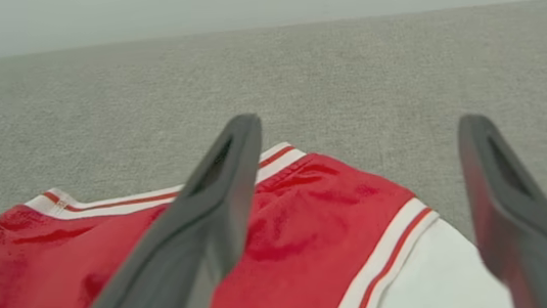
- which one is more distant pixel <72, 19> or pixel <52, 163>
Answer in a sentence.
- In terms of distance to the camera, between pixel <72, 19> and pixel <52, 163> the larger belongs to pixel <72, 19>.
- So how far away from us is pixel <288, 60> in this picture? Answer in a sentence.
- Pixel <288, 60> is at a depth of 43.4 centimeters.
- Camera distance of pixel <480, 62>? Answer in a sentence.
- Measured from the camera, pixel <480, 62> is 37.7 centimeters away.
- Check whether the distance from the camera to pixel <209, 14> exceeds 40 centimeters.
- Yes
